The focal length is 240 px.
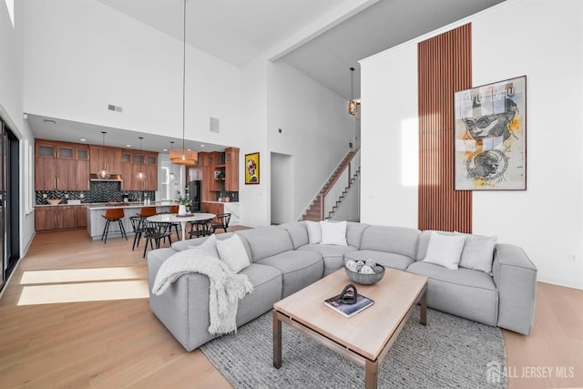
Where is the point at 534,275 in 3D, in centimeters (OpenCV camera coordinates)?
(216, 72, 211)

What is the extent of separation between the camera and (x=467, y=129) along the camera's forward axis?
4051 mm

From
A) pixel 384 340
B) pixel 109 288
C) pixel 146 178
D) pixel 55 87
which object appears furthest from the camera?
pixel 146 178

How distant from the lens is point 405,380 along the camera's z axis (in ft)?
5.40

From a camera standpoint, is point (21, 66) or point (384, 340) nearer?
point (384, 340)

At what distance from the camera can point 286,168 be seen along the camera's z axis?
328 inches

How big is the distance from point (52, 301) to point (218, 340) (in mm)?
2333

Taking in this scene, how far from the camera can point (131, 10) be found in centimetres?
566

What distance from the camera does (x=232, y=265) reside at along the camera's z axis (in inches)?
98.5

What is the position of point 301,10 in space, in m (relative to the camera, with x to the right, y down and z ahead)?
(0.23, -4.33, 5.57)

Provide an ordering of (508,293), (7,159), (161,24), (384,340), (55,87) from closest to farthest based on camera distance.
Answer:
(384,340), (508,293), (7,159), (55,87), (161,24)

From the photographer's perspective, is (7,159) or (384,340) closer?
(384,340)

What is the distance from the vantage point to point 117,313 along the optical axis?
101 inches

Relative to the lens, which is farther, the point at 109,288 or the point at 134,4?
the point at 134,4

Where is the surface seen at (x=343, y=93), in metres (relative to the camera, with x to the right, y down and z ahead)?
(2.23, -4.31, 10.09)

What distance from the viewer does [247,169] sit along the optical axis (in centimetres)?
800

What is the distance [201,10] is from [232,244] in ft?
19.3

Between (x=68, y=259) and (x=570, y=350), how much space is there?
6932mm

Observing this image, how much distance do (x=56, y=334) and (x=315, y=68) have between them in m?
8.78

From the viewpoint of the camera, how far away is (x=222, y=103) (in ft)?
25.7

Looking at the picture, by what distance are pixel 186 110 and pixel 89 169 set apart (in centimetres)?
422

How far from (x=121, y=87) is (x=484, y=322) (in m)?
7.88

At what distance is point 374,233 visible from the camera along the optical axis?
361 cm
